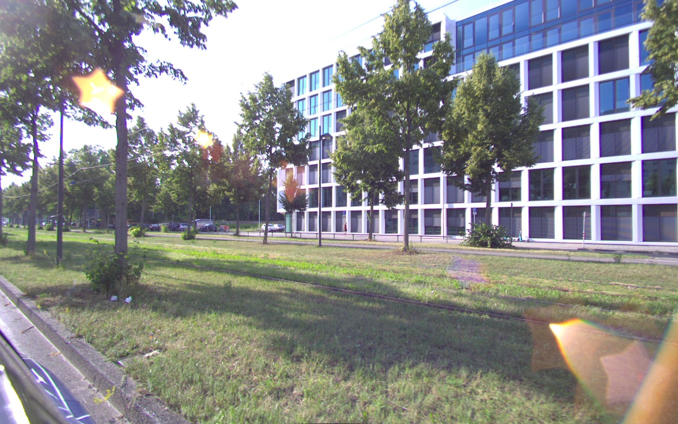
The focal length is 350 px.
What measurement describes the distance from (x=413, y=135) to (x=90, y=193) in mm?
48584

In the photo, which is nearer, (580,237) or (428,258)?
(428,258)

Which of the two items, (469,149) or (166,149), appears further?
(166,149)

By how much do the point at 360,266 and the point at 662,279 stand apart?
24.9 ft

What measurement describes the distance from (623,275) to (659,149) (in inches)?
1035

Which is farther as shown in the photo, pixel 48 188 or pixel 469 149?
pixel 48 188

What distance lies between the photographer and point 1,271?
948 centimetres

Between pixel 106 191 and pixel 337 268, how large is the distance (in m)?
40.8

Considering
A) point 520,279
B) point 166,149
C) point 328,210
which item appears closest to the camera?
point 520,279

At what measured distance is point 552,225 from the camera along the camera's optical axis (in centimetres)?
3186

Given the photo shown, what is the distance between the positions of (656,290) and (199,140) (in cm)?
2797

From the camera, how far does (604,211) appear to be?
29.4 meters

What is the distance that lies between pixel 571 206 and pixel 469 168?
1610 centimetres

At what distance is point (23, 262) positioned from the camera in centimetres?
1203

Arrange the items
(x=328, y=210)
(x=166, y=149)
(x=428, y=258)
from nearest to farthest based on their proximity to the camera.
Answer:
(x=428, y=258) → (x=166, y=149) → (x=328, y=210)

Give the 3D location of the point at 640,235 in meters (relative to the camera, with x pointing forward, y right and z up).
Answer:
(27.73, 24.13, -1.87)

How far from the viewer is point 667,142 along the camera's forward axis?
88.5 feet

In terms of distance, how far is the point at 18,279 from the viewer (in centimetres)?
818

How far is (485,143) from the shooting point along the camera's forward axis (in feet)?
80.0

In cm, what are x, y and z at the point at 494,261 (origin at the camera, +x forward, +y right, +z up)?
(1181, 540, -166)

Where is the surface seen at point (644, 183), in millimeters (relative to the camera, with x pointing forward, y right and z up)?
(27938, 24631, 2100)

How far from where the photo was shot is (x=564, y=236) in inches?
1229

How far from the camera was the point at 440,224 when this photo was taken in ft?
128
